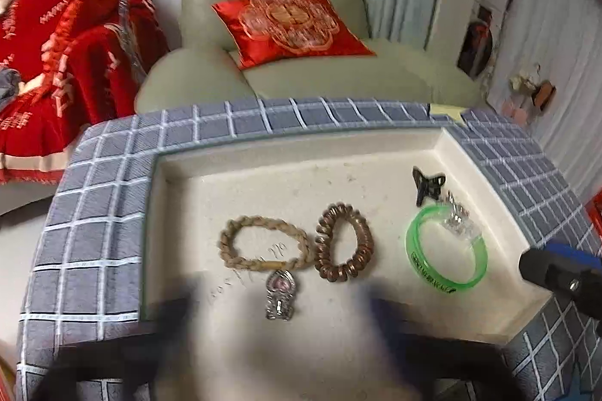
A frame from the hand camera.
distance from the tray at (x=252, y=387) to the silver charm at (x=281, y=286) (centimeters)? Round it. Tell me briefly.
Roughly 6 centimeters.
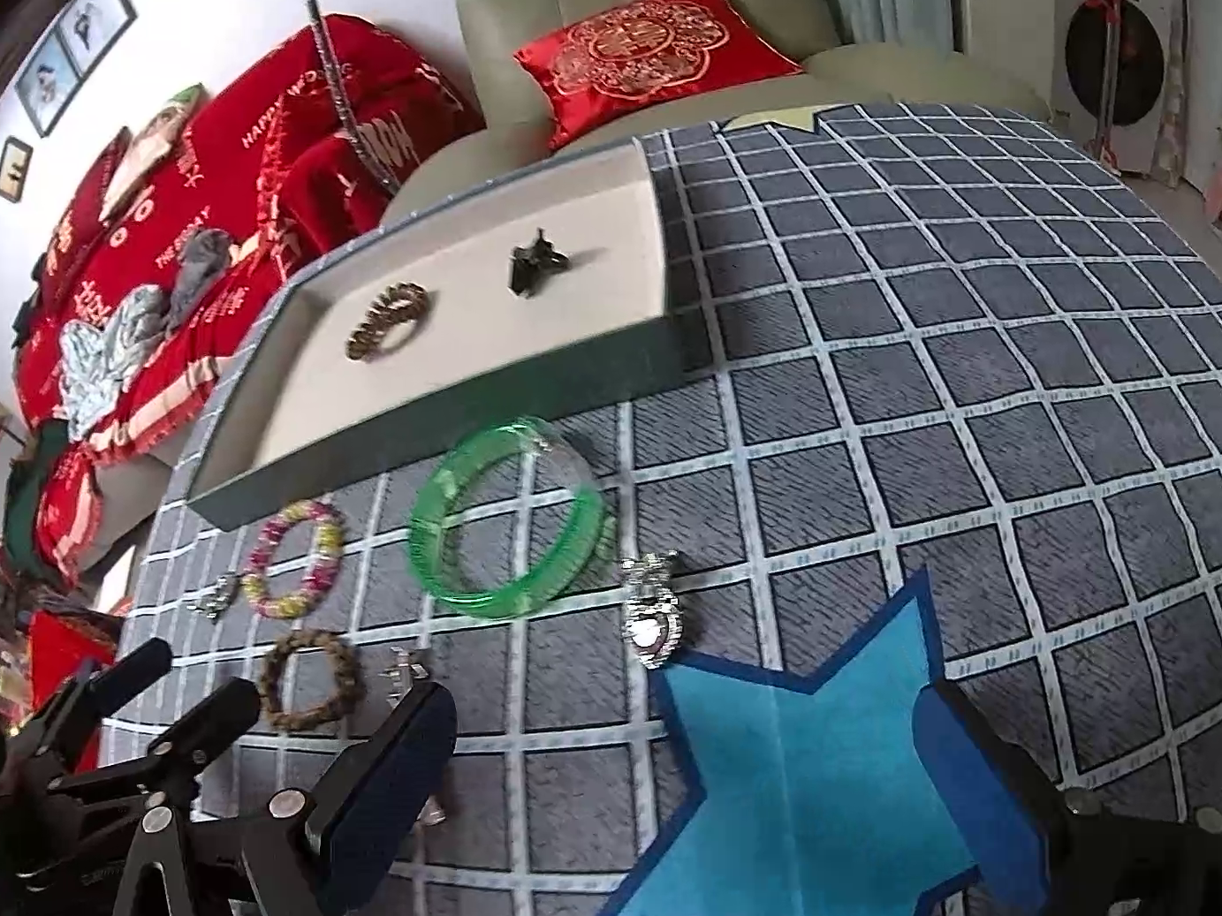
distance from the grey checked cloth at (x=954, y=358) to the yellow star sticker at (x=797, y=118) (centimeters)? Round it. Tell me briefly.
Roughly 29 centimeters.
